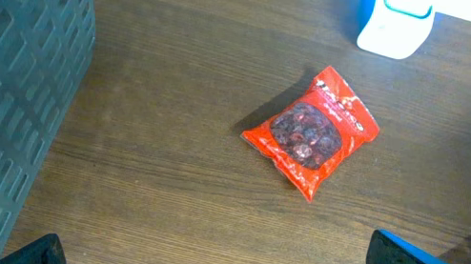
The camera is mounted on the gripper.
Measured at the fingertips, my distance to the red bag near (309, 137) is 31.0 centimeters.
